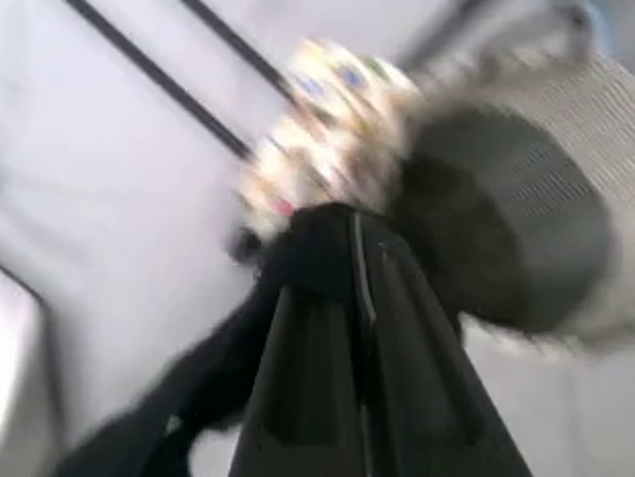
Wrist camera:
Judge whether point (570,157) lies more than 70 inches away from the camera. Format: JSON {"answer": false}
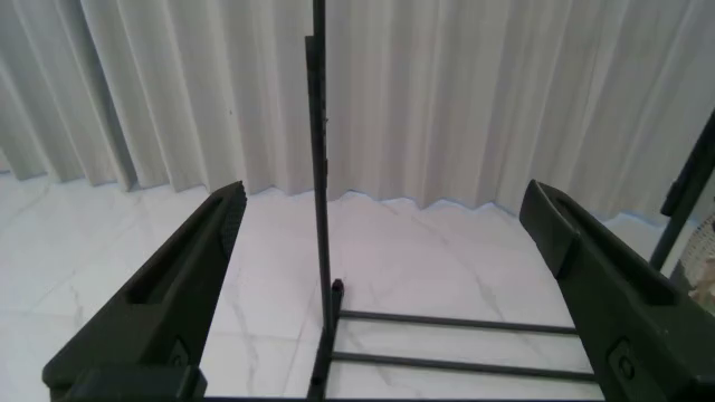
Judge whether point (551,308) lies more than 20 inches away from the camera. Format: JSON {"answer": true}
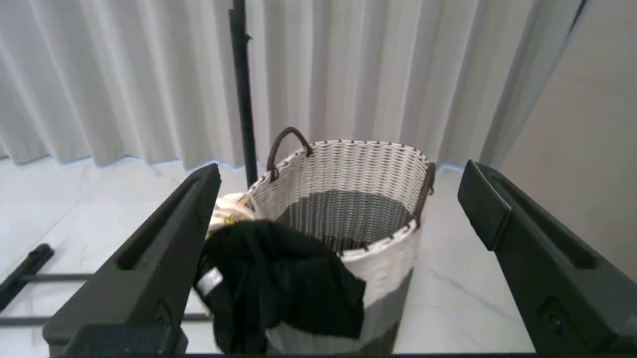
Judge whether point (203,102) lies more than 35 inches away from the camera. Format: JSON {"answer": true}
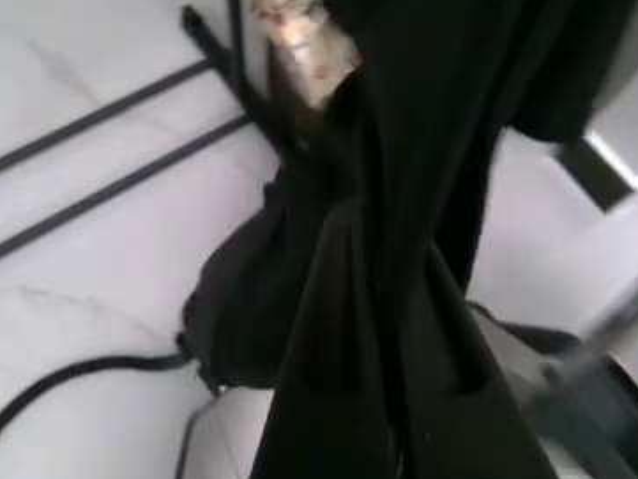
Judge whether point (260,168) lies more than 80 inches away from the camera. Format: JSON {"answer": false}
